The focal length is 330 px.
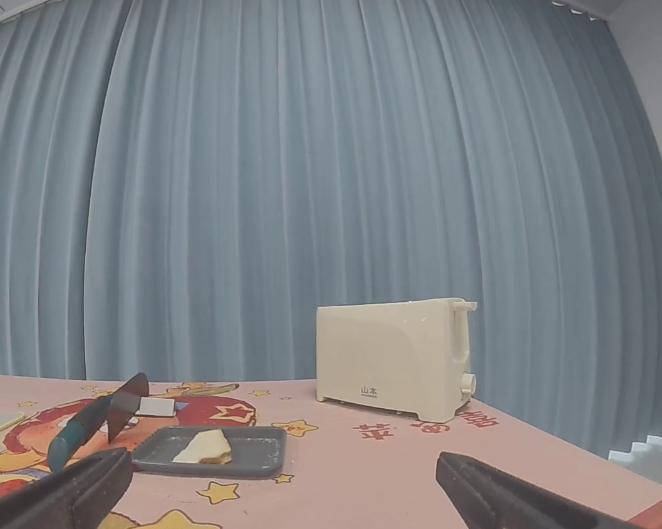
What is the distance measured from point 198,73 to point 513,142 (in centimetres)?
144.2

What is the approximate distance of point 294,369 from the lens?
45.45 inches

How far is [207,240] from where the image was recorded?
118.8 centimetres

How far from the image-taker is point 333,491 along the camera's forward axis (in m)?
0.23

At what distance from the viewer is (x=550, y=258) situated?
1.33 metres

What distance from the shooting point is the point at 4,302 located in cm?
104.0

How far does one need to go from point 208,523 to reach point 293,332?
0.99m

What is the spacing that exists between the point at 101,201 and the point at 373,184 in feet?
3.63

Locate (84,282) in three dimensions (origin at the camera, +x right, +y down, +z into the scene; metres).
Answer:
(-0.959, 0.052, 1.068)

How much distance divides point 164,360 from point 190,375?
0.13 meters

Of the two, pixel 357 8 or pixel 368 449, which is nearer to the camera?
pixel 368 449

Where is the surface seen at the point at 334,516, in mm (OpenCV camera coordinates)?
(7, 183, 200)

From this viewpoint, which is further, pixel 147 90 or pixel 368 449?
pixel 147 90

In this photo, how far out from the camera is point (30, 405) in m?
0.39

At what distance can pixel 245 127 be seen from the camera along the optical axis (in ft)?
4.17

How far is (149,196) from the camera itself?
3.910 feet

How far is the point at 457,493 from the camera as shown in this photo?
0.09m

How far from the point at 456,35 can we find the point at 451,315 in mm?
1687

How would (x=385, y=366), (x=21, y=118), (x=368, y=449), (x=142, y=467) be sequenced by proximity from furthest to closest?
(x=21, y=118), (x=385, y=366), (x=368, y=449), (x=142, y=467)

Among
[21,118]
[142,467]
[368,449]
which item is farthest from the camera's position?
[21,118]

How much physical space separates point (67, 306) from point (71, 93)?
3.440ft

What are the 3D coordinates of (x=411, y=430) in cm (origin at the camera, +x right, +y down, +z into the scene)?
(10.4, 20.0, 37.0)

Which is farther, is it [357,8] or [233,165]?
[357,8]
